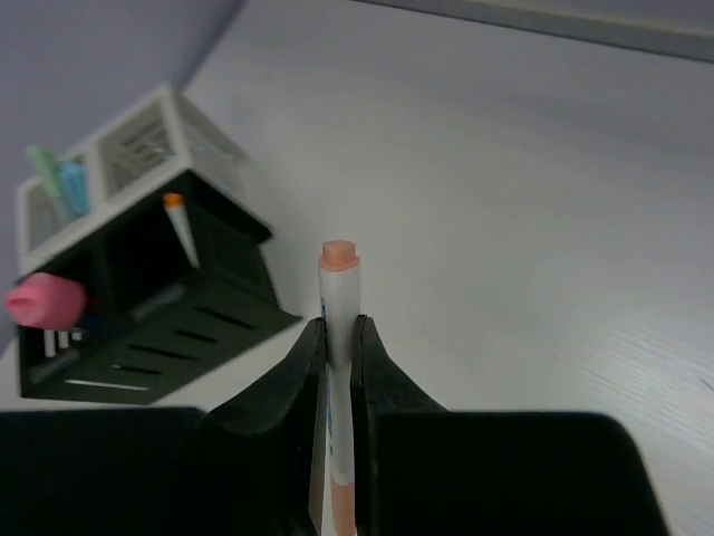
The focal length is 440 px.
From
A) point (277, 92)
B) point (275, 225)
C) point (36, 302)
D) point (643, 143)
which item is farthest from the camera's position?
point (277, 92)

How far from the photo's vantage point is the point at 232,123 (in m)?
0.534

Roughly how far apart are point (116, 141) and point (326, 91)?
0.225 meters

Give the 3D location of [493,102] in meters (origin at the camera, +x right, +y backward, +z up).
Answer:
(0.127, -0.414, 0.159)

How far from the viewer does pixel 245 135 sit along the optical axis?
1.698 feet

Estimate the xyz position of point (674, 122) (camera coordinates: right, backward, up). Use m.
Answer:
(0.253, -0.349, 0.119)

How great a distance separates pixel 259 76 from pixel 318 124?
130 mm

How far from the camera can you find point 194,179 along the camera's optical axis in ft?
1.137

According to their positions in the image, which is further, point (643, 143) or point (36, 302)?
point (643, 143)

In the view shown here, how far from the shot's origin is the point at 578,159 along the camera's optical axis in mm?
366

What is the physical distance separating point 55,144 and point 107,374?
12.86 inches

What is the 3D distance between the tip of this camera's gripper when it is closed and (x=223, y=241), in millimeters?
223

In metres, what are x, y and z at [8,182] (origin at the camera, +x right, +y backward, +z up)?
(-0.395, -0.490, 0.100)

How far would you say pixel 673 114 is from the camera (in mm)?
352

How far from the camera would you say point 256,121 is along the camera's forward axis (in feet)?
1.705

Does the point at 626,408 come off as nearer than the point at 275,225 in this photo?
Yes

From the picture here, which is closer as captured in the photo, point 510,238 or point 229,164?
point 510,238

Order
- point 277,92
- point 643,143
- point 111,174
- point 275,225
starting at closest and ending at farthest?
1. point 643,143
2. point 111,174
3. point 275,225
4. point 277,92

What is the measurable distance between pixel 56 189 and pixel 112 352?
0.571 feet

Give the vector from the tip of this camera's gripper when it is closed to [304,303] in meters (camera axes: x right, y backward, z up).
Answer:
(-0.046, -0.263, -0.011)

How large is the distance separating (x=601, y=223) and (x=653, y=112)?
0.108 meters

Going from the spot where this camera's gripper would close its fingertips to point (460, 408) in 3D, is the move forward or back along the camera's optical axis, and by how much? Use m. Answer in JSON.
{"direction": "forward", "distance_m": 0.184}

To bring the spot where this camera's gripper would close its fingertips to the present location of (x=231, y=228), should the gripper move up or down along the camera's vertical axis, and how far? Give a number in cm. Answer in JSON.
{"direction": "up", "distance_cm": 5.6}

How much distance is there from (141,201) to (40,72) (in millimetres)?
268

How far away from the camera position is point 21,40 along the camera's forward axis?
451 millimetres

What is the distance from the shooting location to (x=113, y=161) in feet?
1.341

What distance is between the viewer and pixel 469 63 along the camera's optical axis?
440 mm
